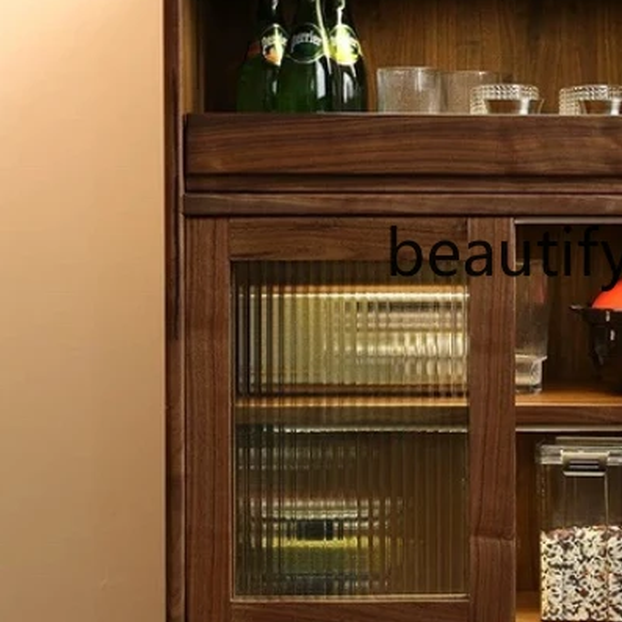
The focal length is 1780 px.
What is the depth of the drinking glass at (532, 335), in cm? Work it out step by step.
Edge pixels: (534, 262), (532, 392)
True span ≈ 17.7 cm
Span in pixels = √((534 - 532)² + (392 - 262)²) = 130 px
Depth = focal length · true span / span in pixels = 1780 · 17.7 / 130 = 242.4 cm
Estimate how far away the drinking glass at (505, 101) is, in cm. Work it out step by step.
Edge pixels: (471, 100), (541, 100)
True span ≈ 9.3 cm
Span in pixels = 541 - 471 = 70 px
Depth = focal length · true span / span in pixels = 1780 · 9.3 / 70 = 236.5 cm
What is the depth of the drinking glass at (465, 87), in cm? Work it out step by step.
Edge pixels: (442, 76), (508, 76)
True span ≈ 9.1 cm
Span in pixels = 508 - 442 = 66 px
Depth = focal length · true span / span in pixels = 1780 · 9.1 / 66 = 245.4 cm
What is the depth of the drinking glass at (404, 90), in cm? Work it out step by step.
Edge pixels: (376, 90), (442, 90)
True span ≈ 8.9 cm
Span in pixels = 442 - 376 = 66 px
Depth = focal length · true span / span in pixels = 1780 · 8.9 / 66 = 240.0 cm
